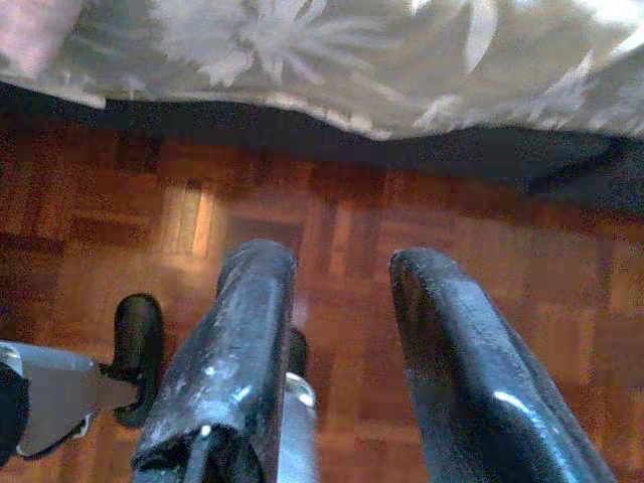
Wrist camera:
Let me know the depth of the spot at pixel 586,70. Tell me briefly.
Maybe 351 millimetres.
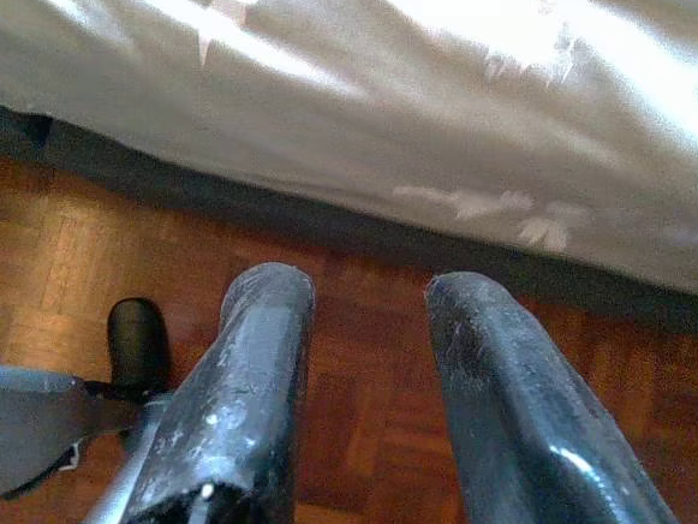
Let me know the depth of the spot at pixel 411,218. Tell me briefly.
Maybe 408 millimetres.
